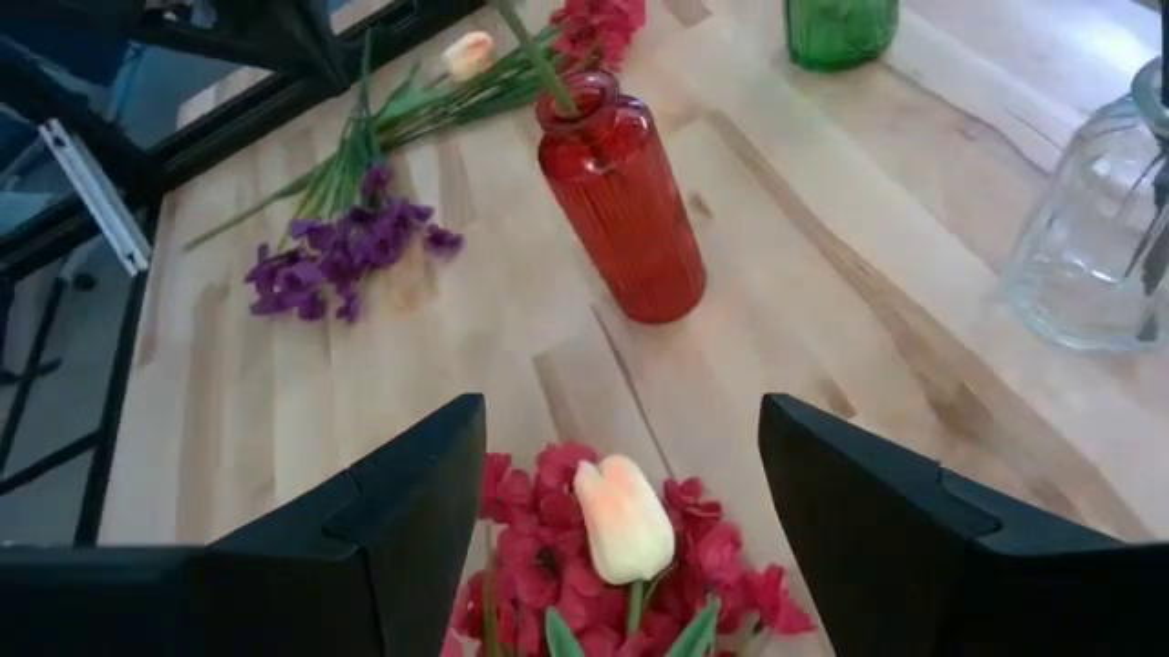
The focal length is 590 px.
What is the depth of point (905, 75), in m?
0.348
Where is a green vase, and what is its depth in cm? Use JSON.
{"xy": [842, 30], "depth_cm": 34.7}
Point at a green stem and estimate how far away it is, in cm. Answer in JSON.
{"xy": [640, 583], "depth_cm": 20.8}
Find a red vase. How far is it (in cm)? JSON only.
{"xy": [603, 154], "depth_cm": 23.6}
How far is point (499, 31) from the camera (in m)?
0.541
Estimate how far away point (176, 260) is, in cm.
53.8
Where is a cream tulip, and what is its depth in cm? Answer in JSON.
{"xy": [627, 521], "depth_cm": 20.7}
